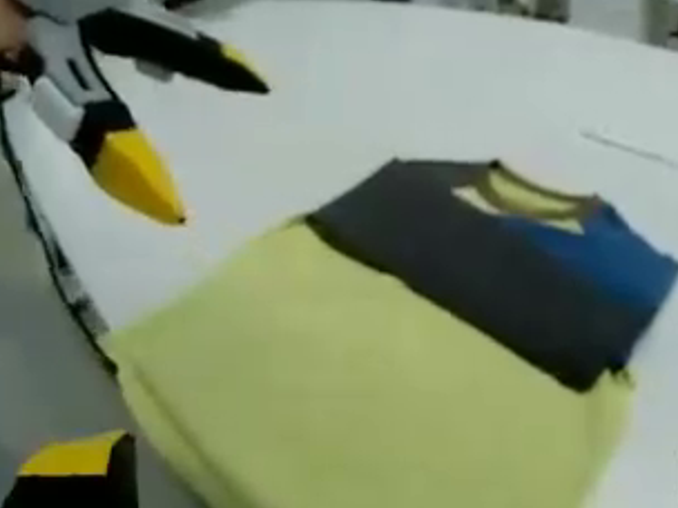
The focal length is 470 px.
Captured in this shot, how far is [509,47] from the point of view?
882mm

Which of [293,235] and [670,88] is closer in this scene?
[293,235]

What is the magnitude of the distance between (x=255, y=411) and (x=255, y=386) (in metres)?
0.021

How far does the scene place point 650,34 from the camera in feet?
6.551

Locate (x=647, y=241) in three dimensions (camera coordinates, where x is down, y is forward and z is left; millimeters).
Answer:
(-9, 374, -287)

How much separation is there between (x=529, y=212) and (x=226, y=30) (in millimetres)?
1290

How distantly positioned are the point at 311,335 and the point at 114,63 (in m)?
1.370

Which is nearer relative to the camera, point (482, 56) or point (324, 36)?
point (482, 56)

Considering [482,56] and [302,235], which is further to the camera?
[482,56]

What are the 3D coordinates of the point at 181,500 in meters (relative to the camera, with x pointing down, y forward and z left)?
(0.160, 0.268, 0.107)

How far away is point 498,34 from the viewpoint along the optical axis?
97.6cm

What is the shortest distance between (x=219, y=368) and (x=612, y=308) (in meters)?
0.305

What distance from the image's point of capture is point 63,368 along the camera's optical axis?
1.203 feet

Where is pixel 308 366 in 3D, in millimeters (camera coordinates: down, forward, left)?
(82, 338, 23)

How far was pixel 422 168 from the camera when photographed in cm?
52.4

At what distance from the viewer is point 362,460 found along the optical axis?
274mm

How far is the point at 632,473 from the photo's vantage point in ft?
0.743

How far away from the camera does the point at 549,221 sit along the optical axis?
418 millimetres

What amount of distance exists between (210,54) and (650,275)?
0.387 metres

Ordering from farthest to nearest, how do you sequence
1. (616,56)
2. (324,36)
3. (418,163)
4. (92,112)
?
(324,36) > (616,56) > (418,163) > (92,112)

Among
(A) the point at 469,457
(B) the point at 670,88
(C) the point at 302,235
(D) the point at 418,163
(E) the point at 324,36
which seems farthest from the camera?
(E) the point at 324,36

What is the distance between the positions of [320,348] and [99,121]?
0.230 metres

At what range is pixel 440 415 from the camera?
0.290 metres
